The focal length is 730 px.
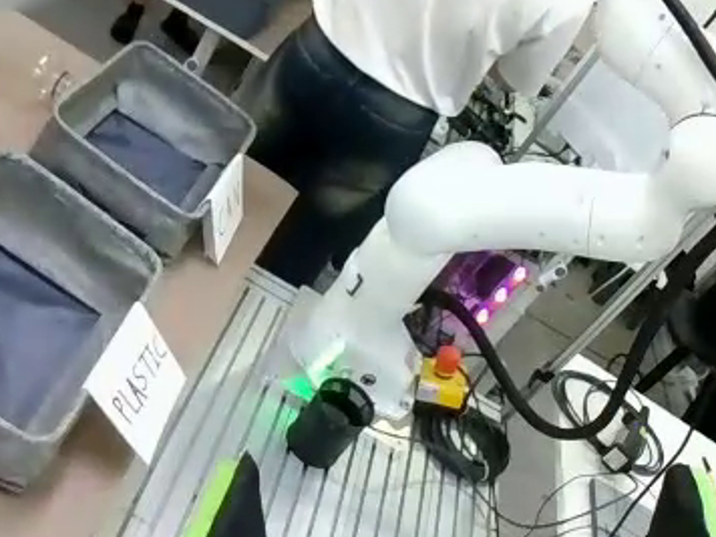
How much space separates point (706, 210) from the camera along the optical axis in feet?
2.518

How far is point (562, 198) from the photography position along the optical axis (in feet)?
2.717

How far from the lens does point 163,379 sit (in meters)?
0.683

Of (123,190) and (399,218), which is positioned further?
(399,218)

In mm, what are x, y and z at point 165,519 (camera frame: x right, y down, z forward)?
(-219, 280, 769)

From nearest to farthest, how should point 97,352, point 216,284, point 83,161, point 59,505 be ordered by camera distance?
1. point 59,505
2. point 97,352
3. point 83,161
4. point 216,284

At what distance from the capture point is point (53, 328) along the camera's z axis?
708mm

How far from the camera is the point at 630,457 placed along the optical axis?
1102 millimetres

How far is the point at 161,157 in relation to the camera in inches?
39.77

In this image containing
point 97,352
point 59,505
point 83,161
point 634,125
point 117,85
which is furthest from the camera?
point 634,125

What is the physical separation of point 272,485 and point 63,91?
2.105ft

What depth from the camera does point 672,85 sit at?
0.734m

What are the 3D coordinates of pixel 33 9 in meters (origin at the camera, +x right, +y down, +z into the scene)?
(-1.422, -1.134, 2.836)

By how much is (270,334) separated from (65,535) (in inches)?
21.72

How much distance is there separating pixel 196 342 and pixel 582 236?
0.464m

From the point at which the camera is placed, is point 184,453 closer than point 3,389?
No

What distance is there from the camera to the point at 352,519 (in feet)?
3.018

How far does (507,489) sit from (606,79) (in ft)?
4.015

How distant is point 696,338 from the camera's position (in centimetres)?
259.8

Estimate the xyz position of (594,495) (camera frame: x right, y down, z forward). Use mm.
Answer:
(352, 340, 1017)

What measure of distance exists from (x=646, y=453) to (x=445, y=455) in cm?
37.0

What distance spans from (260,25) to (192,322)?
1289 mm
